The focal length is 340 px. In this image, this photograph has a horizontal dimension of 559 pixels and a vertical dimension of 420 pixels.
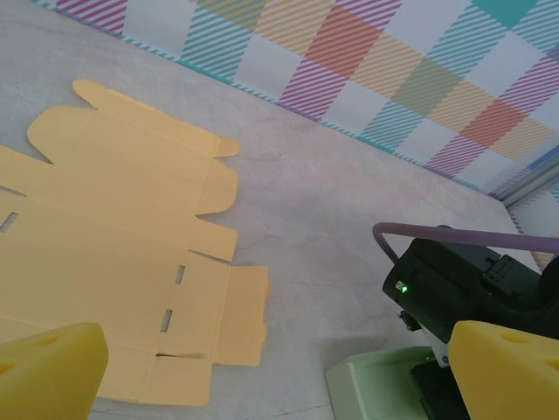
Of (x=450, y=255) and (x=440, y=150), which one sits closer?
(x=450, y=255)

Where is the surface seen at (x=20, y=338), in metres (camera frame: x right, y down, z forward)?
(-0.181, 0.090, 0.242)

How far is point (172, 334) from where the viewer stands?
0.29 m

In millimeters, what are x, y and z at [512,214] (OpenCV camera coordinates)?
(561, 9, 802)

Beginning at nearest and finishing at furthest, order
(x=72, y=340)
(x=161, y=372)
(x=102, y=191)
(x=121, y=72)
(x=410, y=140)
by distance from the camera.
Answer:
(x=72, y=340), (x=161, y=372), (x=102, y=191), (x=121, y=72), (x=410, y=140)

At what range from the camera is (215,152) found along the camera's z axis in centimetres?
43.5

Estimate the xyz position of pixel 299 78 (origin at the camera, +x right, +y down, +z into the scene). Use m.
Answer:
(0.041, -0.220, 0.569)

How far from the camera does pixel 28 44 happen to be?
400 millimetres

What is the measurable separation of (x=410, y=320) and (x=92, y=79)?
0.45m

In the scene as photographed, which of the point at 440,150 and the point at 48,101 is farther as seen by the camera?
the point at 440,150

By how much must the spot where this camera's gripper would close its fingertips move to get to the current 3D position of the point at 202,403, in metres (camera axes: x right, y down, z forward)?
(-0.057, 0.115, 0.173)

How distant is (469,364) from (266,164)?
1.326ft

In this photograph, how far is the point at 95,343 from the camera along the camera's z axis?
0.293 ft

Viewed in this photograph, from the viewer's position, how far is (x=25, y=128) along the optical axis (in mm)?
334

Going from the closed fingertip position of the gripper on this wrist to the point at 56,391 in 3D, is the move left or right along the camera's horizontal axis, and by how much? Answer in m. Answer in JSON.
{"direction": "left", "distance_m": 0.048}

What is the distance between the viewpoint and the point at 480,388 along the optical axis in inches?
3.18

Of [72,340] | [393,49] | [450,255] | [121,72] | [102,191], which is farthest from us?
[393,49]

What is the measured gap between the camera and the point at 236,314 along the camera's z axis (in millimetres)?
322

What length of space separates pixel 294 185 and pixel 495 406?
0.41 metres

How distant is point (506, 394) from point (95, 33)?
56.7 cm

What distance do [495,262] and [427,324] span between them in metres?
0.06

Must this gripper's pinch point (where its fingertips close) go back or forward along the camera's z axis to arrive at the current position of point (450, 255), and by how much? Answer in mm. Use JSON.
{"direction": "forward", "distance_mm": 142}

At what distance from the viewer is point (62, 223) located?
0.30 m

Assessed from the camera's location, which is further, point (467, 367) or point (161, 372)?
point (161, 372)

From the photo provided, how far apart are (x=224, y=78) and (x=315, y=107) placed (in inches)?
6.52

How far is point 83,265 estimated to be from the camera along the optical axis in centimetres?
28.5

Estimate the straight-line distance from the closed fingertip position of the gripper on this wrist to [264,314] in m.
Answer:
0.25
